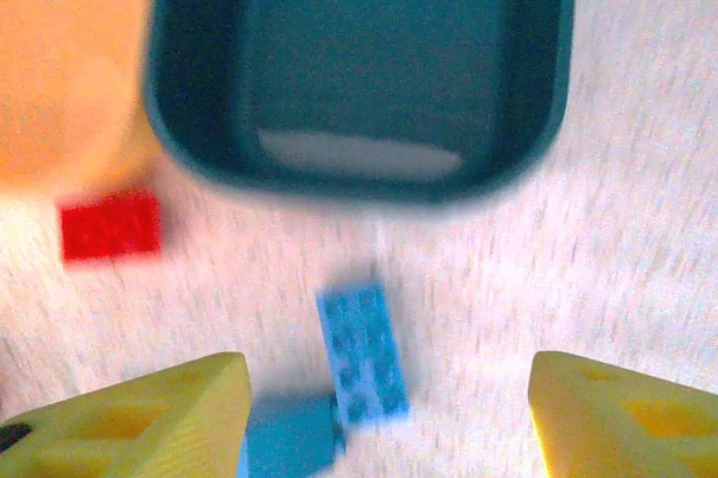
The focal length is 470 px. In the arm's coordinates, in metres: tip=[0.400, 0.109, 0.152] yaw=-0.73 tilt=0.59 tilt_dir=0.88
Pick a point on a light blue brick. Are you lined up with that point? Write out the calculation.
Light blue brick: pixel (361, 354)
Where the gripper would land: (396, 307)
Gap right in the image: about -0.016 m
Gap up in the image: about -0.020 m
Image right, in the arm's axes = (cos(yaw), sin(yaw)) = (cos(-0.73), sin(-0.73)) = (0.745, -0.667)
Image up, in the arm's axes = (-sin(yaw), cos(yaw)) = (0.667, 0.745)
Move = gap right * image right + gap up * image up = -0.016 * (0.745, -0.667) + (-0.020) * (0.667, 0.745) = (-0.025, -0.004) m
New position = tip + move = (0.400, 0.109) + (-0.025, -0.004) = (0.375, 0.105) m
Distance to move = sqrt((-0.025)^2 + (-0.004)^2) = 0.025 m
Lined up (within 0.02 m)? 0.025 >= 0.02, so no
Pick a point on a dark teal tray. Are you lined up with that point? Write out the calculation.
Dark teal tray: pixel (357, 68)
Where the gripper would land: (396, 307)
Gap right in the image: about -0.018 m
Gap up in the image: about 0.124 m
Image right, in the arm's axes = (cos(yaw), sin(yaw)) = (cos(-0.73), sin(-0.73)) = (0.745, -0.667)
Image up, in the arm's axes = (-sin(yaw), cos(yaw)) = (0.667, 0.745)
Move = gap right * image right + gap up * image up = -0.018 * (0.745, -0.667) + 0.124 * (0.667, 0.745) = (0.069, 0.104) m
New position = tip + move = (0.400, 0.109) + (0.069, 0.104) = (0.469, 0.213) m
Distance to move = sqrt(0.069^2 + 0.104^2) = 0.125 m
Lined up (within 0.02 m)? 0.125 >= 0.02, so no
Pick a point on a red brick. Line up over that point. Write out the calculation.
Red brick: pixel (110, 225)
Where the gripper would land: (396, 307)
Gap right in the image: about -0.136 m
Gap up in the image: about 0.041 m
Image right, in the arm's axes = (cos(yaw), sin(yaw)) = (cos(-0.73), sin(-0.73)) = (0.745, -0.667)
Image up, in the arm's axes = (-sin(yaw), cos(yaw)) = (0.667, 0.745)
Move = gap right * image right + gap up * image up = -0.136 * (0.745, -0.667) + 0.041 * (0.667, 0.745) = (-0.074, 0.121) m
New position = tip + move = (0.400, 0.109) + (-0.074, 0.121) = (0.326, 0.230) m
Distance to move = sqrt((-0.074)^2 + 0.121^2) = 0.142 m
Already lined up (within 0.02 m)? 0.142 >= 0.02, so no
